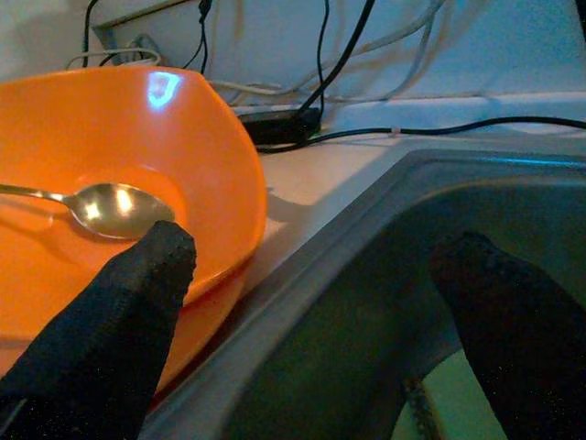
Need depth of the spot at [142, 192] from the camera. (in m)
0.250 meters
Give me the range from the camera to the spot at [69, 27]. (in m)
0.661 meters
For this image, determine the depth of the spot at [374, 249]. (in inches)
10.2 inches
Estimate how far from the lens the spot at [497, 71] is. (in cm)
35.4 centimeters
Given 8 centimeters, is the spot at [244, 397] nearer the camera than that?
No
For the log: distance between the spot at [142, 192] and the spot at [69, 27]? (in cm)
60.5 centimeters
